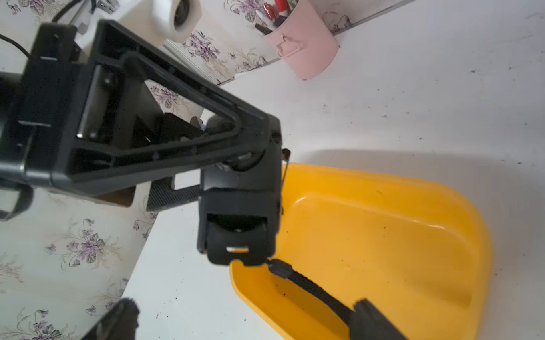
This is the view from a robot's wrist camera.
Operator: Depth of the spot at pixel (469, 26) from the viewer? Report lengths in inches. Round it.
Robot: 14
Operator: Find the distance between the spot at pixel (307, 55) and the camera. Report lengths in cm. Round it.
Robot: 47
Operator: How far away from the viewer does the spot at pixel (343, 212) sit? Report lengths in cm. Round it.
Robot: 35
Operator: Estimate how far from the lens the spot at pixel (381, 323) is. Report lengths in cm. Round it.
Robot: 8
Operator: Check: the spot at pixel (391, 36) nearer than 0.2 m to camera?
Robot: No.
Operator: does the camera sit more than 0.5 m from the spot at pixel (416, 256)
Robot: No.
